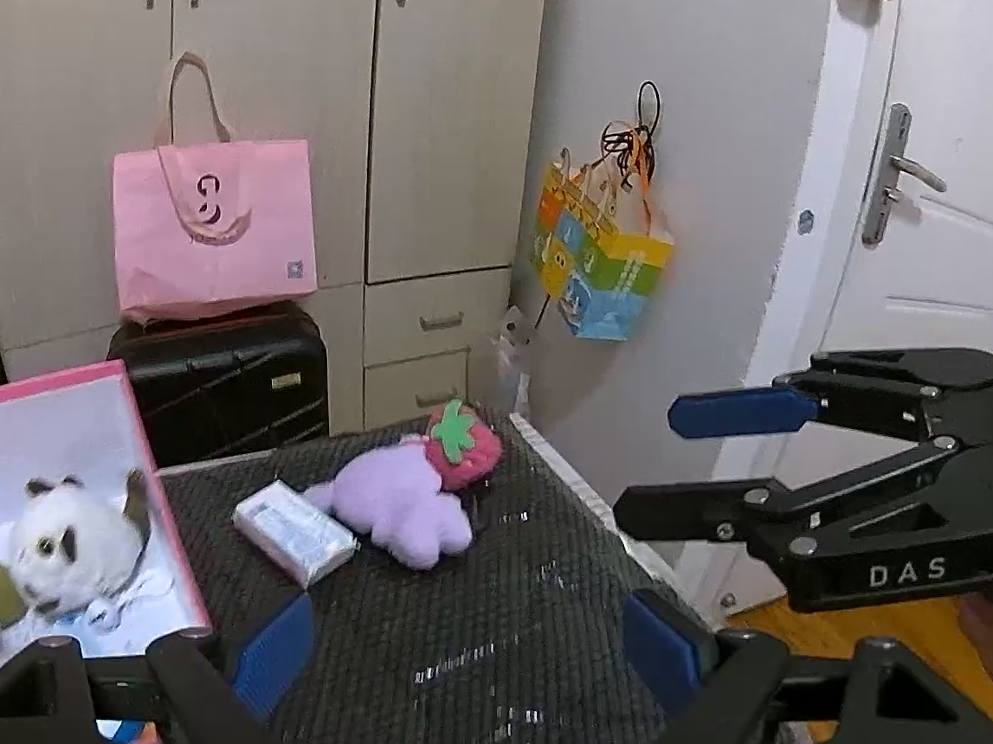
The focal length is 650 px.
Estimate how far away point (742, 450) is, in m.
0.947
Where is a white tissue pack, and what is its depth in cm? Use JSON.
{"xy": [294, 534], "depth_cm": 40.1}
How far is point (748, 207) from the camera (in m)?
0.787
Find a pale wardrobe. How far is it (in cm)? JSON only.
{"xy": [273, 88], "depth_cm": 92.0}
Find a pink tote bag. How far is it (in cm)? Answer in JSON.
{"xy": [216, 231], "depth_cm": 89.8}
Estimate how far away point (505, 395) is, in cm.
137.8
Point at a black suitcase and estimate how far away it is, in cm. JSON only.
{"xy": [225, 391], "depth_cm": 93.7}
